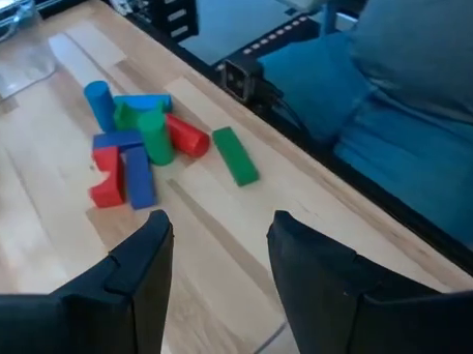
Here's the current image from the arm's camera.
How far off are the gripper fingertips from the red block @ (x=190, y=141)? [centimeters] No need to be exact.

approx. 26 cm

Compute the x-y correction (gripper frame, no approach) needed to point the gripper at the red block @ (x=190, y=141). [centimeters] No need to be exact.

1 cm to the left; 4 cm down

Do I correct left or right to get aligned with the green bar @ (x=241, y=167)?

right

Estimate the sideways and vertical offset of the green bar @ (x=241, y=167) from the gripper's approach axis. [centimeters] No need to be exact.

4 cm to the right; 6 cm down

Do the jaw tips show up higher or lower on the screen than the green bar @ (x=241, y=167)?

lower

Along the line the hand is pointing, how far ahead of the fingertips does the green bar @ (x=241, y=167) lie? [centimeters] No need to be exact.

approx. 24 cm

